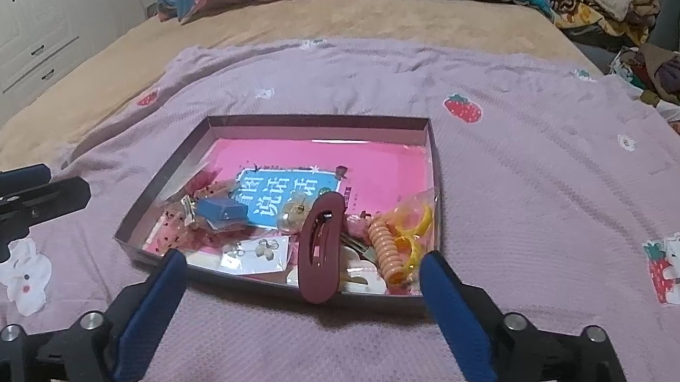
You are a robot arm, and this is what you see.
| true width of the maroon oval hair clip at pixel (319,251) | 3 centimeters |
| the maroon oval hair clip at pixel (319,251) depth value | 24 centimeters |
